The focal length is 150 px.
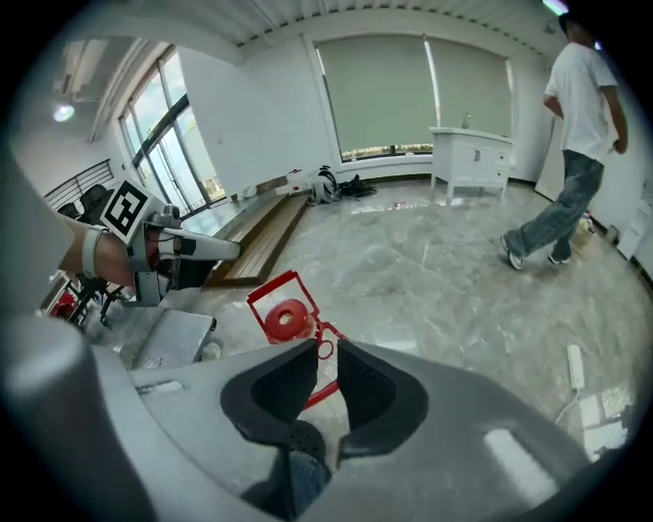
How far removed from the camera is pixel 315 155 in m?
2.233

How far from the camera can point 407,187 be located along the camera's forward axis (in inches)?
81.48

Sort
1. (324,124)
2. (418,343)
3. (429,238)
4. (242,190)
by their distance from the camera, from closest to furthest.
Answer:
(418,343) < (429,238) < (324,124) < (242,190)

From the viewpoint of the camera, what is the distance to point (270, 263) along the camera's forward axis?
1.155 metres

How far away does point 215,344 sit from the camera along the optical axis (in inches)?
27.79

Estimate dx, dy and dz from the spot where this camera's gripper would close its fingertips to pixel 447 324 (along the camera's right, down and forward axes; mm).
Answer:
(540, 237, 452)

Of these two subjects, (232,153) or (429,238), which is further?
(232,153)

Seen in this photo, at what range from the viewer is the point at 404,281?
0.803 metres

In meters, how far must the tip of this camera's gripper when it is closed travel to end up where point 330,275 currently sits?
0.870

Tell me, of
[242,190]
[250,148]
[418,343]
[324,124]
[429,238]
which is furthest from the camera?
[242,190]

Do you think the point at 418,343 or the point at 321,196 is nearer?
the point at 418,343

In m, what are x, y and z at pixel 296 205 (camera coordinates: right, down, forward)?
(-0.439, -0.753, 2.028)

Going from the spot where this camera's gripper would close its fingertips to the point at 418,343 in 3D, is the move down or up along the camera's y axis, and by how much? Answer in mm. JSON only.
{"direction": "down", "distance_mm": 293}

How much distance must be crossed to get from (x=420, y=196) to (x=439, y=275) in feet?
4.599

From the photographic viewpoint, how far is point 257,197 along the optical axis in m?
2.262

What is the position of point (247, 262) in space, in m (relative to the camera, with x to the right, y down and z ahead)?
(-0.643, 0.020, 1.141)

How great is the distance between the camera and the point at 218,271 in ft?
3.354

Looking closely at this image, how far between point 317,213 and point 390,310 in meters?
1.491

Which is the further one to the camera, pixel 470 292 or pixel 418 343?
pixel 470 292

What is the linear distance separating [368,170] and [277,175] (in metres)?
1.605

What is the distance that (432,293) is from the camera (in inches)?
27.64

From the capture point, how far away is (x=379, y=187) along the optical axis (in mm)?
2286

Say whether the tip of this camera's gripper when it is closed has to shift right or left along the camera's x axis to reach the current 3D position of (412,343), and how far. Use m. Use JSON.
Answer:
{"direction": "right", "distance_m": 0.358}

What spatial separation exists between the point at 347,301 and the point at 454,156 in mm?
1892

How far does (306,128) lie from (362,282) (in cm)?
251.1

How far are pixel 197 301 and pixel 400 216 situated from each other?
198.1 cm

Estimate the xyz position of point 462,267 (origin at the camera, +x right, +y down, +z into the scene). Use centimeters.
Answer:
(81.5, 4.6, 76.0)
